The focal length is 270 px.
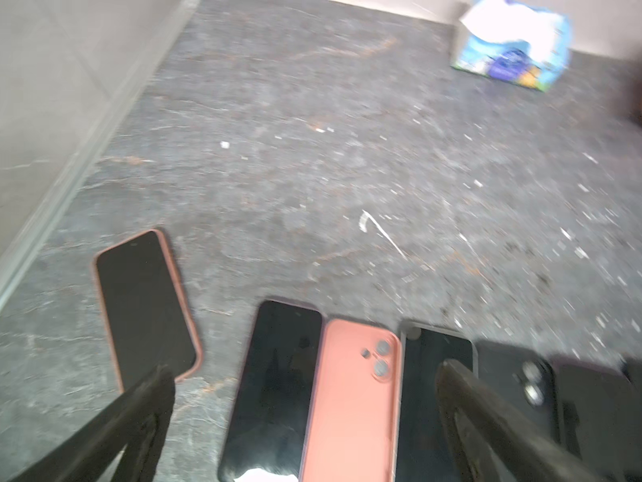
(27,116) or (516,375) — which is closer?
(516,375)

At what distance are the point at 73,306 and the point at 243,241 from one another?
18.3 cm

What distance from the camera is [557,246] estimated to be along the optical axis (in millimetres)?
336

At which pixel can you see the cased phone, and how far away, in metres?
(146, 304), 0.265 metres

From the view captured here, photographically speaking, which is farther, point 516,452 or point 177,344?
point 177,344

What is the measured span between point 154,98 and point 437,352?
0.465 metres

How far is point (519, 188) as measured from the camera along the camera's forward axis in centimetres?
36.1

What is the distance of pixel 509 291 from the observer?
12.33 inches

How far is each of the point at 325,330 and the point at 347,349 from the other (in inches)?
1.07

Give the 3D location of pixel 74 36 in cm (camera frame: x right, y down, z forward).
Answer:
(-33.4, -25.8, 33.4)

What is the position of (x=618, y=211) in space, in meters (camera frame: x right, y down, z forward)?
(0.374, -0.035, 0.361)

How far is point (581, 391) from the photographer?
279 mm

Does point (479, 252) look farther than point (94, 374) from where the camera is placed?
Yes

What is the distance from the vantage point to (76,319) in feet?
0.864

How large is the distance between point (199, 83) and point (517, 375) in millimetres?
512

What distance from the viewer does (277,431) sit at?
0.803 feet

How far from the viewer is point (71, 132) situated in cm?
36.3

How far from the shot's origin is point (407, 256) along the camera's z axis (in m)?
0.316

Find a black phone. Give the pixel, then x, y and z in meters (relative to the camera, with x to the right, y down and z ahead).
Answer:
(271,388), at (-0.047, 0.127, 0.254)
